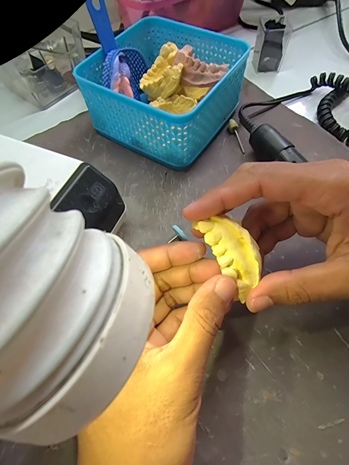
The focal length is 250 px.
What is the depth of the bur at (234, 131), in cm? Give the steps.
Opposite edges: (234, 119), (242, 153)
Physical size ≈ 3.8 cm
Size in pixels = √((242 − 234)² + (153 − 119)²) = 35 px
Depth = focal length × physical size ÷ size in pixels = 250 × 3.8 ÷ 35 = 27.1 cm
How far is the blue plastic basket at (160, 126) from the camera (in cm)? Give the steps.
Opposite edges: (78, 64), (226, 124)
Physical size ≈ 17.0 cm
Size in pixels = √((226 − 78)² + (124 − 64)²) = 160 px
Depth = focal length × physical size ÷ size in pixels = 250 × 17.0 ÷ 160 = 26.6 cm
